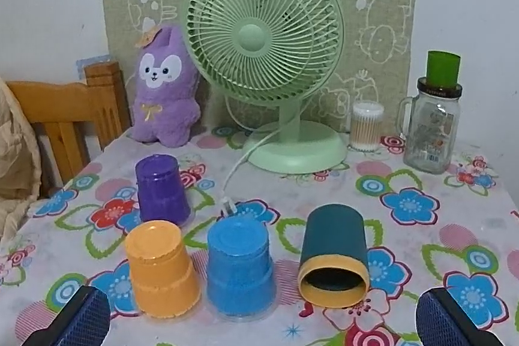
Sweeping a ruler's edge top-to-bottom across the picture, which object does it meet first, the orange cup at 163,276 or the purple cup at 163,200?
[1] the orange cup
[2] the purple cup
2
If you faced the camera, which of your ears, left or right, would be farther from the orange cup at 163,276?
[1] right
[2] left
2
